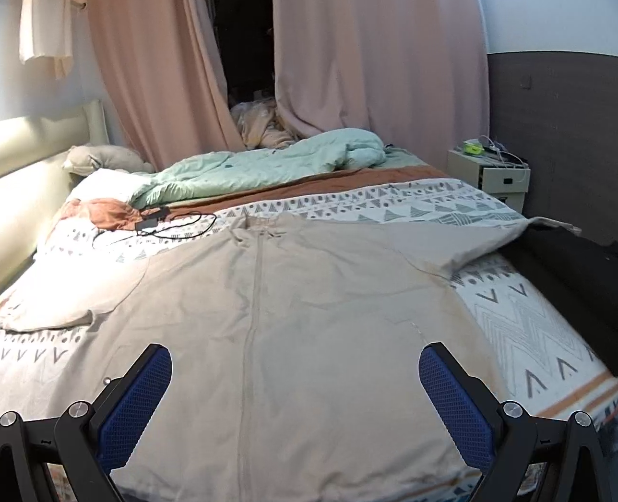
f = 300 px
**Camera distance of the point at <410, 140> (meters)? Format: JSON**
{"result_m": 1.67}

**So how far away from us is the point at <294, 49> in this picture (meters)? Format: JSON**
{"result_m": 1.38}

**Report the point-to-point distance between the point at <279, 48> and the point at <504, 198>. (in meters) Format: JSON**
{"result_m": 1.52}

